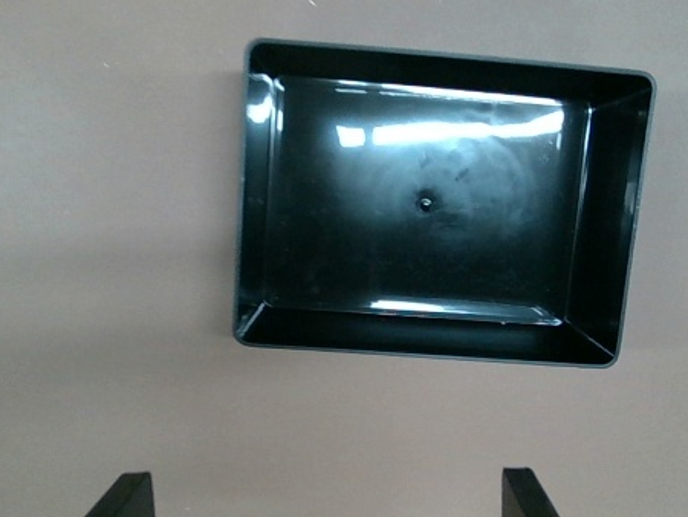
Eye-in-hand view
the surface at (57, 332) depth from viewpoint (m) ... 0.587
camera range to the surface at (541, 118) (m) ... 0.550
estimated depth of the surface at (647, 479) (m) ... 0.597
measured depth of the surface at (216, 305) (m) ... 0.581
spatial distance the surface at (389, 286) to the surface at (647, 479) (m) ... 0.340
distance between the surface at (57, 332) and the surface at (653, 305) (m) ... 0.589
the surface at (303, 399) z-depth (m) ... 0.593
